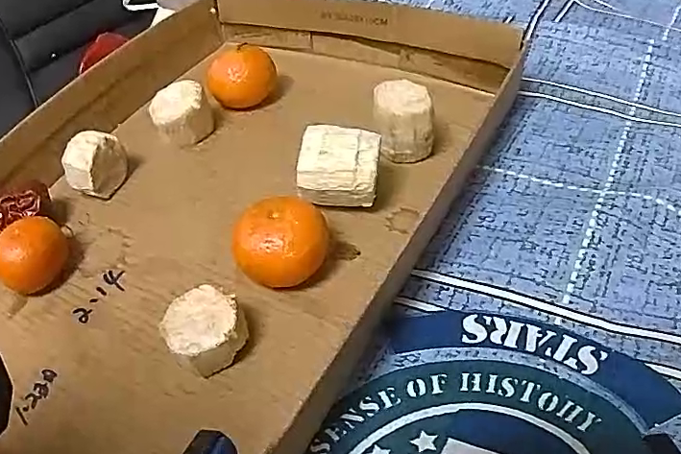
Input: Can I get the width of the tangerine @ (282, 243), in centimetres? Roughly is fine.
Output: Best guess: 4 centimetres.
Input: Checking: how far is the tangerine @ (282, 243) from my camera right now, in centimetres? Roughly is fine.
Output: About 20 centimetres from the camera.
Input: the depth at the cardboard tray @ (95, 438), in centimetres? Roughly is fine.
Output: Estimated at 17 centimetres.
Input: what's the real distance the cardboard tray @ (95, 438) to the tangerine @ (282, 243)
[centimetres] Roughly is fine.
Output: That's roughly 9 centimetres.
